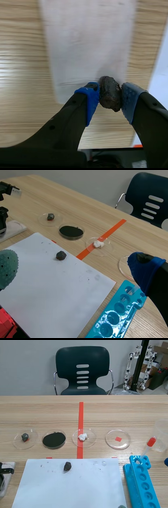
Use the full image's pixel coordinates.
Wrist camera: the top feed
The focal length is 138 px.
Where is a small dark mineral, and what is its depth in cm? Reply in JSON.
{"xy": [109, 91], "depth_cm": 12.9}
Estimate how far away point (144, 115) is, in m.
0.100
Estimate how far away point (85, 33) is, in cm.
10.0
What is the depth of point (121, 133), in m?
0.179
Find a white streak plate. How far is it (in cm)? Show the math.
Pixel: (86, 45)
Endpoints: (48, 51), (129, 51)
Size in pixels = 129 - 48 = 81 px
Physical size ≈ 6.6 cm
Distance = focal length * physical size / size in pixels = 138 * 6.6 / 81 = 11.2 cm
